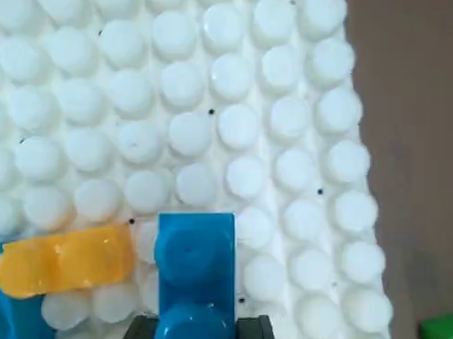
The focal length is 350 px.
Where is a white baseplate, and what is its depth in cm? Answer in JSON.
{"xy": [295, 181], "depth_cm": 21.9}
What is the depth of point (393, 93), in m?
0.253
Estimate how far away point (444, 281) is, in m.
0.257
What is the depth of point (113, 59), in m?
0.216
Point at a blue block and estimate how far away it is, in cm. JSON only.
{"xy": [195, 292], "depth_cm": 12.7}
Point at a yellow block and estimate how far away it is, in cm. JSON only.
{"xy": [68, 261], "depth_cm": 17.7}
